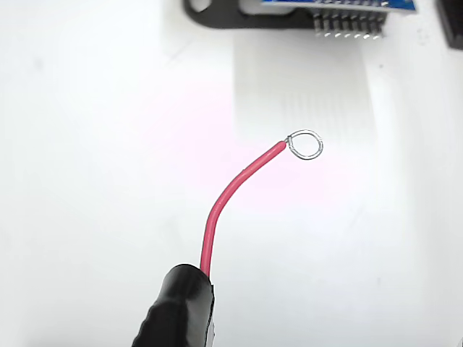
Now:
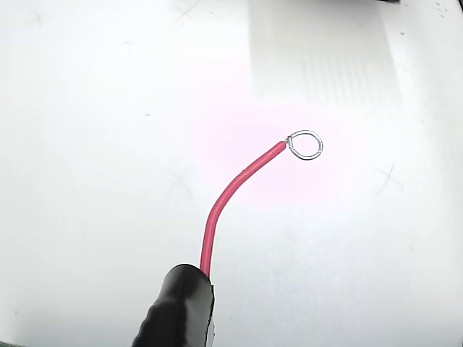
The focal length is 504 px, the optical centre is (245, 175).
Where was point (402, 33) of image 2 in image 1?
[381, 66]
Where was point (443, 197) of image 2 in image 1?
[414, 227]
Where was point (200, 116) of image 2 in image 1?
[188, 157]
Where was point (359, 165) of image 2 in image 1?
[334, 200]
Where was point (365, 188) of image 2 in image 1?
[338, 220]
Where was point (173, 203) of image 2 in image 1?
[164, 238]
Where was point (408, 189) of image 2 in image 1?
[379, 220]
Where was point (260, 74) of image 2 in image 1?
[244, 115]
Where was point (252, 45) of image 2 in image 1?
[236, 87]
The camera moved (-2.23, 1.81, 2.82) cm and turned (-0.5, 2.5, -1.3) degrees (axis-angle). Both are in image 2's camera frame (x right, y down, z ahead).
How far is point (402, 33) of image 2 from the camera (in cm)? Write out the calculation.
Same point in image 1: (381, 66)
Lens distortion: too large to triangulate
Depth ≈ 30.6 cm
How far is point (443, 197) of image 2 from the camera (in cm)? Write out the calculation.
Same point in image 1: (414, 227)
Lens distortion: too large to triangulate
Depth ≈ 25.3 cm
